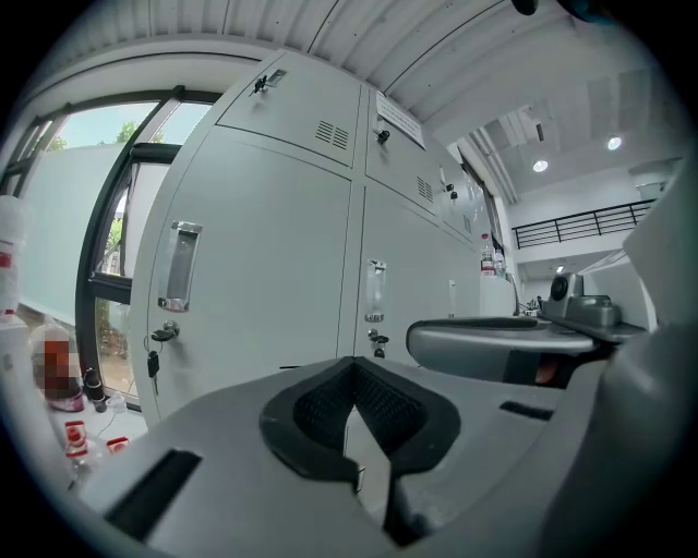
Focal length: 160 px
Prompt: Which is more close to camera, pixel (x=454, y=173) or pixel (x=285, y=213)?
(A) pixel (x=454, y=173)
(B) pixel (x=285, y=213)
Response: B

Prompt: Which one is farther, camera-wise: pixel (x=349, y=239) or pixel (x=256, y=274)?
(A) pixel (x=256, y=274)
(B) pixel (x=349, y=239)
Response: B

Prompt: Determine whether pixel (x=201, y=328) is positioned at a distance of less than 65mm from the camera.
(A) No
(B) Yes
Response: A

Prompt: Which of pixel (x=278, y=226) or pixel (x=220, y=322) is the shorter distance from the camera?
(A) pixel (x=220, y=322)
(B) pixel (x=278, y=226)
Response: A

Prompt: What distance separates pixel (x=201, y=328) from pixel (x=256, y=274)?
(A) 143mm
(B) 66mm
(C) 210mm
(D) 97mm
Response: D

Prompt: Estimate the real-world distance between pixel (x=220, y=322) and pixel (x=454, y=173).
(A) 1268mm
(B) 878mm
Response: B

Prompt: Please compute the straight-line distance between pixel (x=285, y=213) and pixel (x=278, y=226).
(A) 53mm
(B) 81mm
(C) 23mm
(D) 35mm
Response: C

